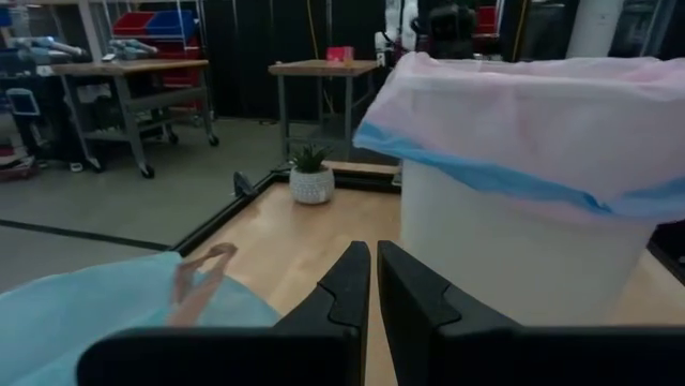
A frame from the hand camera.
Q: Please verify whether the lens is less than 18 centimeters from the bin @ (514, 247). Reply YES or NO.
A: NO
